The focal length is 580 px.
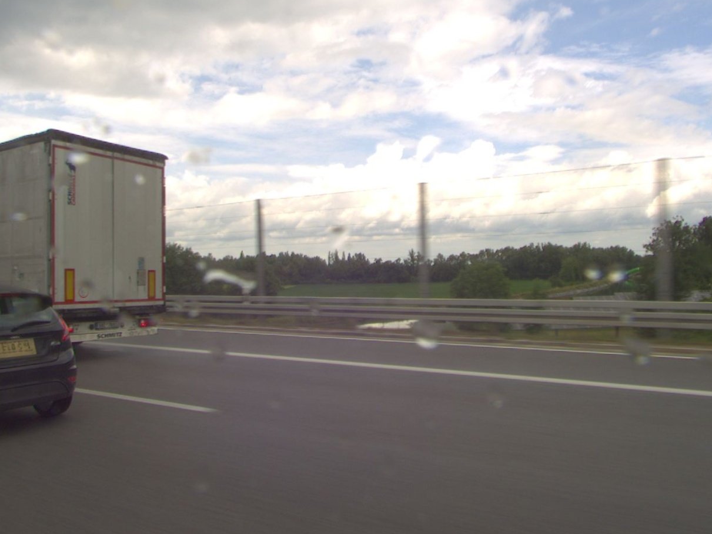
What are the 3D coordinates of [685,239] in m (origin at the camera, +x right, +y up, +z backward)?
(7.46, 0.59, -13.31)

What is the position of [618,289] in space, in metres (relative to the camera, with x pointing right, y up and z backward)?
(6.15, -0.50, -13.76)

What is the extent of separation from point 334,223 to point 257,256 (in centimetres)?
332

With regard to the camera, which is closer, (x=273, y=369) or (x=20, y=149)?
(x=273, y=369)

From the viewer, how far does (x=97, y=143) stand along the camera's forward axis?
956cm

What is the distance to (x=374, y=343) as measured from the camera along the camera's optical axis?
1348 centimetres

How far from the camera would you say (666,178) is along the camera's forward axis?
13.4 m

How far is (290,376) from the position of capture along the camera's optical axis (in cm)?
909

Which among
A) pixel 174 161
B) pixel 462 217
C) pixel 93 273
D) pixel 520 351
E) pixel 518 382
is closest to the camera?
pixel 518 382

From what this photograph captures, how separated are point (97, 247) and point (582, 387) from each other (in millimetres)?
7863

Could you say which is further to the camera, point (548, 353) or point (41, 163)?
point (548, 353)

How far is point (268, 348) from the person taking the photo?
12651 mm

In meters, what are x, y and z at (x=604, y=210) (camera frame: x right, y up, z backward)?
(5.94, 1.29, -14.02)

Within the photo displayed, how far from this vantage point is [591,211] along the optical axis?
1420 cm

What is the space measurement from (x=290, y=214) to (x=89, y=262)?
32.6ft

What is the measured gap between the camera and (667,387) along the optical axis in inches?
313

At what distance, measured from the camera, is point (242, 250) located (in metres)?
19.9

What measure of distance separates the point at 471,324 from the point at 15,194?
10.4 meters

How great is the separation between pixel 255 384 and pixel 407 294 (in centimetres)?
895

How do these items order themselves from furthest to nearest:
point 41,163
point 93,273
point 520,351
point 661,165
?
1. point 661,165
2. point 520,351
3. point 41,163
4. point 93,273

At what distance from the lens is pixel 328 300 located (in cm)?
1668

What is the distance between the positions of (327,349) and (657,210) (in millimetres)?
8148

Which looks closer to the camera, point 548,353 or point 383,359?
point 383,359
